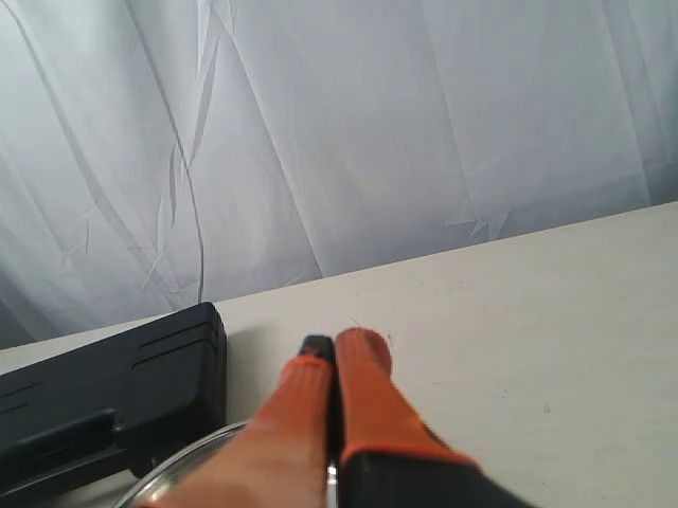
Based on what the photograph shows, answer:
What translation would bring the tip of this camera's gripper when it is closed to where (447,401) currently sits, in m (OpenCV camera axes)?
(0.093, 0.110, 0.322)

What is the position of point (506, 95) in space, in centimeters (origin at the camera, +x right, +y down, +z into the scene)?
(22.2, -18.1, 68.9)

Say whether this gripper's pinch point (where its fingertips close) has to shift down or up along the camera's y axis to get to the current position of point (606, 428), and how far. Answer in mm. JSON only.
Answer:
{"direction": "down", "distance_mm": 106}

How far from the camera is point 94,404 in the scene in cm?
48.7

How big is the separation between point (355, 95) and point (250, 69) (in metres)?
0.146

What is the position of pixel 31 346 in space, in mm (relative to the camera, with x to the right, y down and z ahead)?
(-478, 177, 823)

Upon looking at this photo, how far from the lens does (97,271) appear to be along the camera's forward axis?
2.864 ft

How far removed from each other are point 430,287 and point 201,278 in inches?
15.78

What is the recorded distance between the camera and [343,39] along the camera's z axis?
680 mm

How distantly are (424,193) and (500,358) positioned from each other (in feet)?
1.081

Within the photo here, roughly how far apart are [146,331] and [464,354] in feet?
1.158

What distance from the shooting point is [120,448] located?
1.471 ft

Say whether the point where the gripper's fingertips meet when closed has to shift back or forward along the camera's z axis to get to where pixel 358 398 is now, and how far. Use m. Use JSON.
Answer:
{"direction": "back", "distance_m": 0.033}

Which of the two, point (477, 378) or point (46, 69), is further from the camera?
point (46, 69)

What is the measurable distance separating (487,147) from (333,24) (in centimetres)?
26.4

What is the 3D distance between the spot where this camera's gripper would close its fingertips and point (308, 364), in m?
0.023

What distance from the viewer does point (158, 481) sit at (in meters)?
0.367

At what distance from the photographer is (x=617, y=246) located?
591 mm

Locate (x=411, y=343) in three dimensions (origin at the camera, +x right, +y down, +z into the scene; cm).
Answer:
(7.6, 11.3, 53.5)

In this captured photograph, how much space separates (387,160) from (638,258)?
0.335 metres

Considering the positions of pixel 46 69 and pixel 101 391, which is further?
pixel 46 69

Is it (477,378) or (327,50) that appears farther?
(327,50)

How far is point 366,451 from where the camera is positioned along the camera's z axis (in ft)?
0.236

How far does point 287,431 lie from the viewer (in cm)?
7.7

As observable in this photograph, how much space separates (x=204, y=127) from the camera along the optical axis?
29.55 inches
